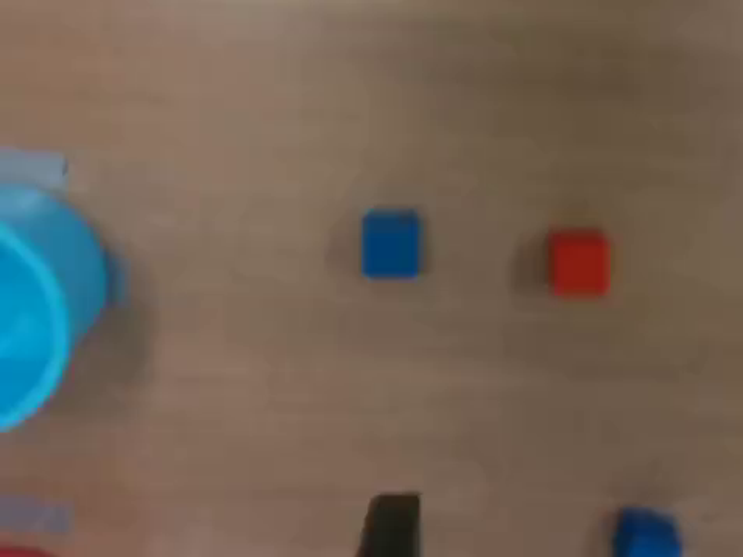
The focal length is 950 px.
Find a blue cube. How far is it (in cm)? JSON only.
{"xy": [388, 243], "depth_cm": 42.1}
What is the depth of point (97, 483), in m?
0.466
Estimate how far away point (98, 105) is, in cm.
42.7
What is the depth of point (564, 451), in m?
0.479
